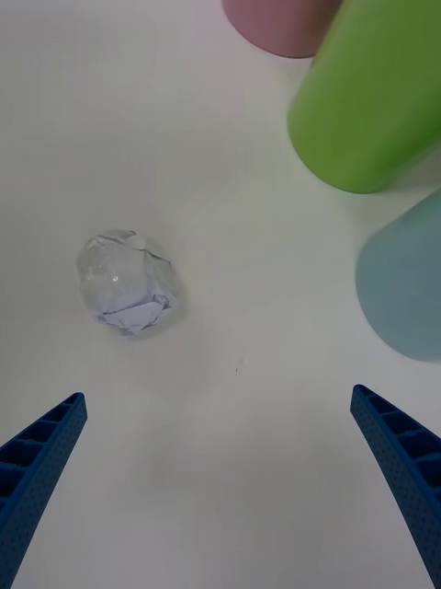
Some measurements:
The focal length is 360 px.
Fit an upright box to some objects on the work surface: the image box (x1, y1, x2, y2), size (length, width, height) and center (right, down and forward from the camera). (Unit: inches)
crumpled paper ball: [77, 229, 178, 335], [2.7, 2.5, 2.6], [-2.8, -0.2, 10.9] in

